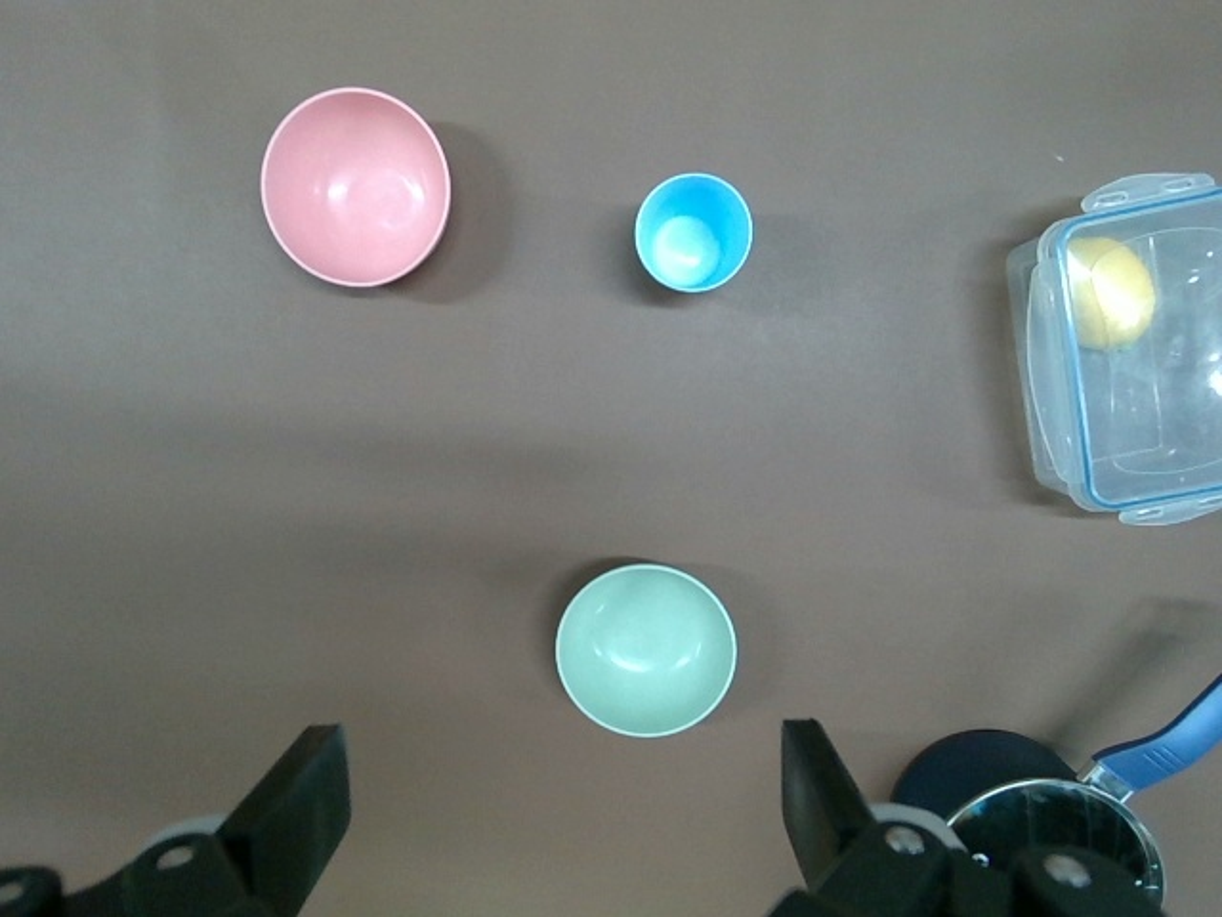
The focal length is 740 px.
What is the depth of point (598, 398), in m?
0.579
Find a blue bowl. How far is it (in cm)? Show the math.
Location: (694, 220)
Opposite edges: (694, 174), (694, 291)
Span in pixels = 291 − 174 = 117 px
Real span ≈ 8.4 cm
Distance from the camera = focal length × real span / span in pixels = 740 × 8.4 / 117 = 53.1 cm
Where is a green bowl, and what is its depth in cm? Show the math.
Location: (646, 648)
Opposite edges: (583, 588), (708, 713)
Span in pixels = √((708 − 583)² + (713 − 588)²) = 177 px
Real span ≈ 13.4 cm
Distance from the camera = focal length × real span / span in pixels = 740 × 13.4 / 177 = 56.0 cm
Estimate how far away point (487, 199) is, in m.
0.561
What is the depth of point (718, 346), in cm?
57.0
